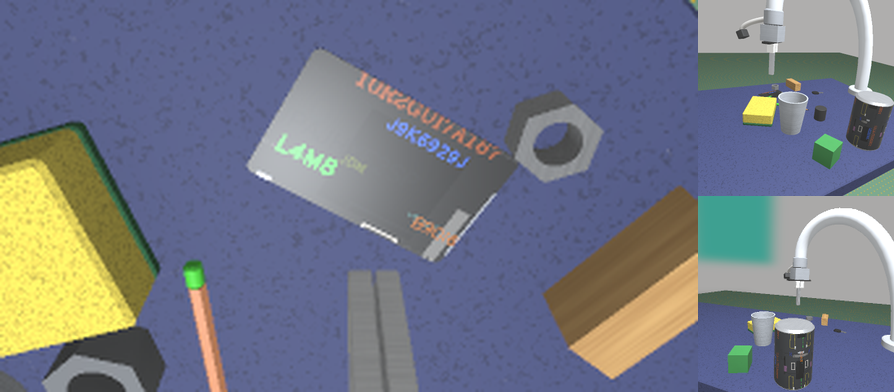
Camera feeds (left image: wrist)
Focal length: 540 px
**Question:** Left of the end effector or right of it, where's the block at (652, 283)?
**Answer:** Right

**Question:** What is the forward (approach-axis) distance from the jaw tips to the card at (379, 158)? No need to be exact.
**Answer:** 7 cm

**Question:** Along the gripper's pointing direction, would the pencil at (209, 341) lie beyond a 20 cm advance?
**Answer:** No

